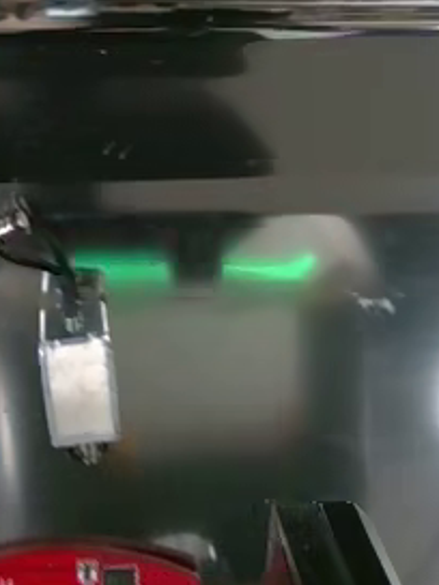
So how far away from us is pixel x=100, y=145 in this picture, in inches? 5.1
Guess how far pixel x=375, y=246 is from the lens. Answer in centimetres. 14.6
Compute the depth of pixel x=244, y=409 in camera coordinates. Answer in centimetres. 15.7
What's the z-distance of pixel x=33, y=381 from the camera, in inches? 5.8
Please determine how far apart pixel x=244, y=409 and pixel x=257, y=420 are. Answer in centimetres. 0.3
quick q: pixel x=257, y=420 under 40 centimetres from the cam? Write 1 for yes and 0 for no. 1
